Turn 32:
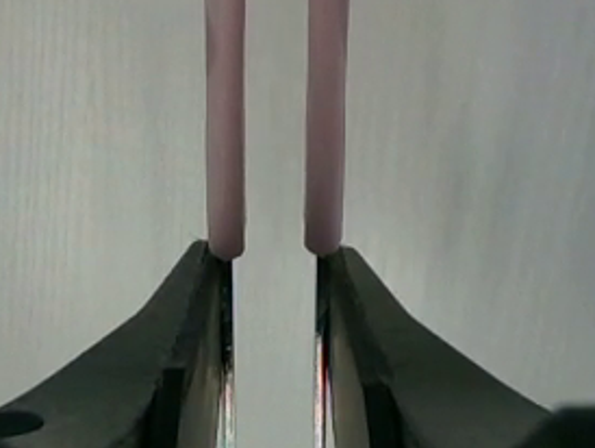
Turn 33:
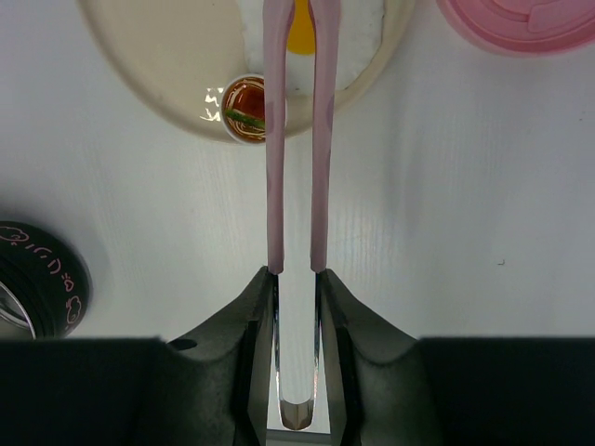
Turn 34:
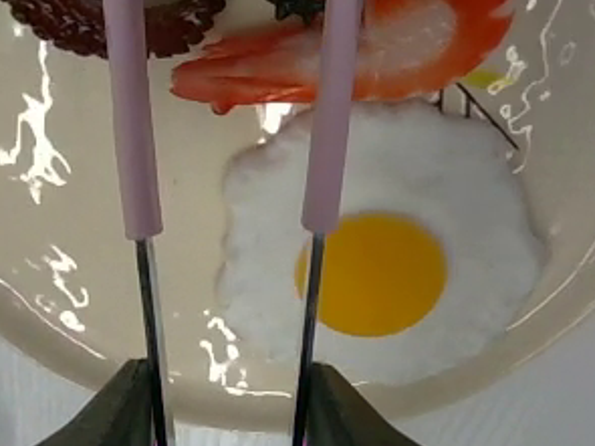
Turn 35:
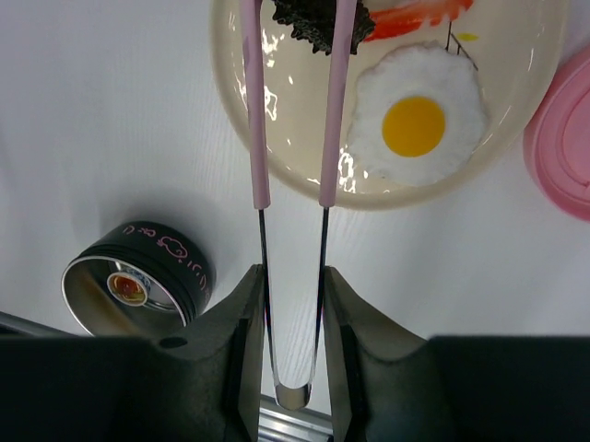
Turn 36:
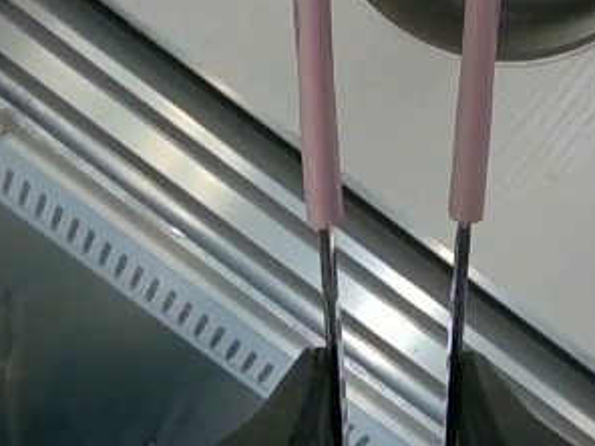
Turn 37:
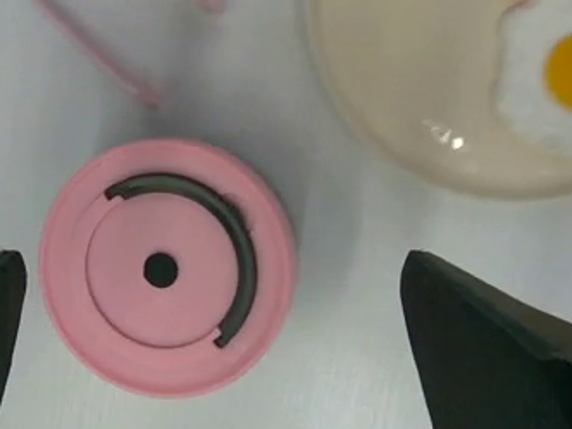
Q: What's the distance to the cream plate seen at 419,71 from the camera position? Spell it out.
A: thirty-six centimetres
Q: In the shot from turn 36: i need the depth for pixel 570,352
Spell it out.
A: thirty-four centimetres
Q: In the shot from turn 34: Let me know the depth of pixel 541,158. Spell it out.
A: twenty centimetres
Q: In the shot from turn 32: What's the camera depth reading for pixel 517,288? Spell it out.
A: twenty-seven centimetres
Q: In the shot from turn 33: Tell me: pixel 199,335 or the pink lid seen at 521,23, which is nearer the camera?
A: pixel 199,335
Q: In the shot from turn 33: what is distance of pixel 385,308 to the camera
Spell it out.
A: twenty-nine centimetres
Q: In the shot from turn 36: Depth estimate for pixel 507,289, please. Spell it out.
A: thirty-four centimetres
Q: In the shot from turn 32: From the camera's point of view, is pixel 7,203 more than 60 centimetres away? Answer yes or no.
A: no
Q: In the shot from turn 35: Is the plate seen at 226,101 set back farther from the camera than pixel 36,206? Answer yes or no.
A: no
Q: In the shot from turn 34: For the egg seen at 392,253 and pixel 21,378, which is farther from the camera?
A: pixel 21,378
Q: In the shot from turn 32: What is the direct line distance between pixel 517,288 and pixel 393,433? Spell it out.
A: twenty centimetres
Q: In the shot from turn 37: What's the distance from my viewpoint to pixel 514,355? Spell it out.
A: ten centimetres
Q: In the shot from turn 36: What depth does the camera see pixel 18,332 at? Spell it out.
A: fifty-two centimetres
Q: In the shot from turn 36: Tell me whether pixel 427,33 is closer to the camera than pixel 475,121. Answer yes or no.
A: no
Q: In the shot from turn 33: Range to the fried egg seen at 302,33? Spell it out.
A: twenty-one centimetres
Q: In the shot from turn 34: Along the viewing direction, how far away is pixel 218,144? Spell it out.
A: twenty centimetres
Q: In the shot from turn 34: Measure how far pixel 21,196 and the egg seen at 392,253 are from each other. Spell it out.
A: ten centimetres
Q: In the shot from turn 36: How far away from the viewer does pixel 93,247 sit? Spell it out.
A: forty-five centimetres
